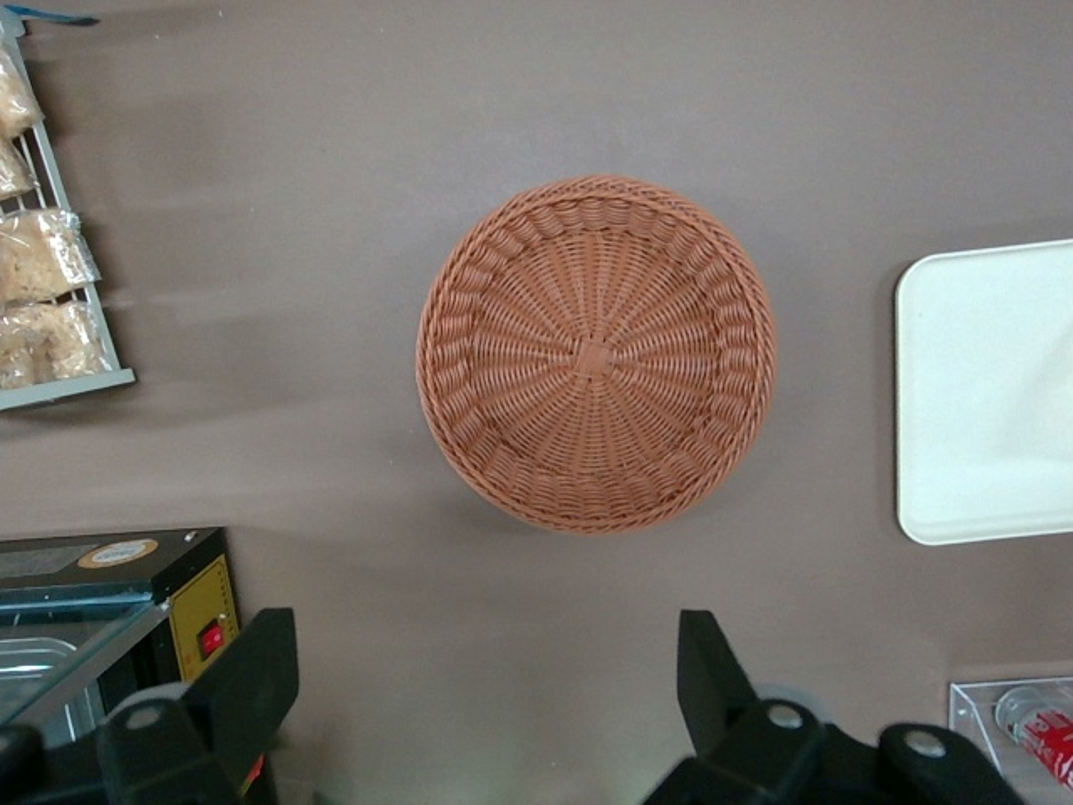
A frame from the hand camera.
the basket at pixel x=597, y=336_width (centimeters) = 28.7
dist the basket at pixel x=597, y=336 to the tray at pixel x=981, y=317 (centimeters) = 33.9
